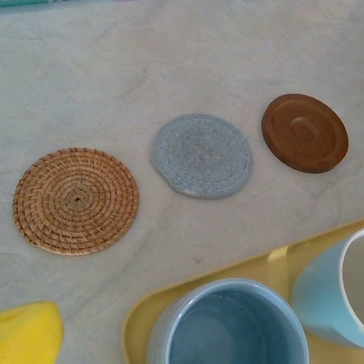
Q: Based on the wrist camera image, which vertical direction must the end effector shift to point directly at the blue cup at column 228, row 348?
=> down
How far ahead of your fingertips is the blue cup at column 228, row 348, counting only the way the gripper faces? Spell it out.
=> eleven centimetres
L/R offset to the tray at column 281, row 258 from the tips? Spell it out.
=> right: six centimetres
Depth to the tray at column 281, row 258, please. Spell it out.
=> thirty-one centimetres
